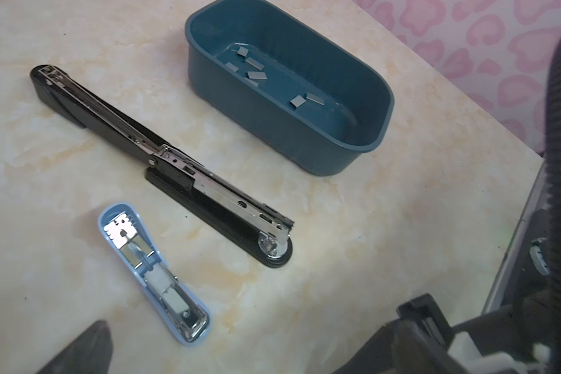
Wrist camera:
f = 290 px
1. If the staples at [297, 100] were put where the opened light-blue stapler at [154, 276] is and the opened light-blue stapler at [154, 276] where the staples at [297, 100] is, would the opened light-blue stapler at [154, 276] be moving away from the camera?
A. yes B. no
A.
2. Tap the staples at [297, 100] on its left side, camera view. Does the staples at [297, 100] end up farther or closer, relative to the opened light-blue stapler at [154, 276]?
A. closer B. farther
B.
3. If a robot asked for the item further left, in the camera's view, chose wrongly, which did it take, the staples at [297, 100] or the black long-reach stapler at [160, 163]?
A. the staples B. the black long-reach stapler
A.
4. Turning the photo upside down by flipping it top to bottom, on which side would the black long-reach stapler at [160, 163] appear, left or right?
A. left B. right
A.
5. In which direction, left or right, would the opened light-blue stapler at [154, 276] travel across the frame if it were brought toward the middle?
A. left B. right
B.
